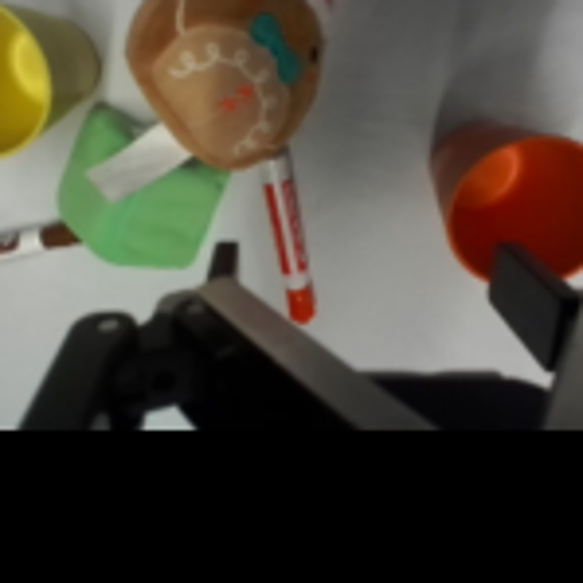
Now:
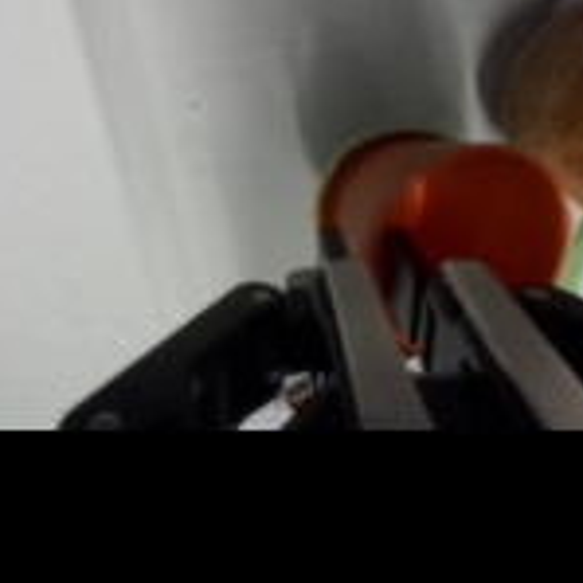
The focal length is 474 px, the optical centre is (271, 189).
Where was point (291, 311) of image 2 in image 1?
on the gripper
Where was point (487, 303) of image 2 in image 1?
on the gripper
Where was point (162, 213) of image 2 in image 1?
out of view
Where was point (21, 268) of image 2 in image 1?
out of view
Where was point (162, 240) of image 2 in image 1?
out of view
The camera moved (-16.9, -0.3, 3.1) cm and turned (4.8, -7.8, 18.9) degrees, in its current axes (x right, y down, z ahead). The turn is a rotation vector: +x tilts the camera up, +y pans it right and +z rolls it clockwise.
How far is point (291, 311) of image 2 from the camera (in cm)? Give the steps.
In image 1: it moves with the camera, so can't triangulate
Estimated depth ≈ 11.2 cm
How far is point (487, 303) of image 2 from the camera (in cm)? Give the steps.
In image 1: it moves with the camera, so can't triangulate
Estimated depth ≈ 9.9 cm
